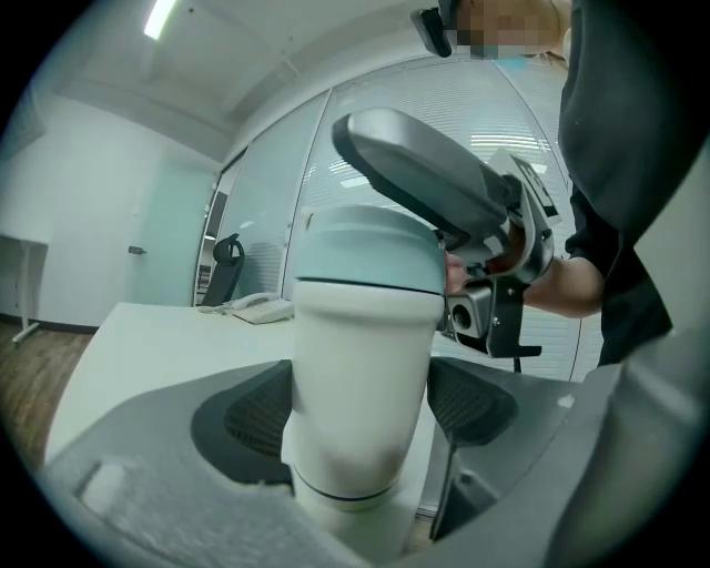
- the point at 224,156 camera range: 181.7cm
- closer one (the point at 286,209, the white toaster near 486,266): Can't see any white toaster
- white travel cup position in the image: 356,365
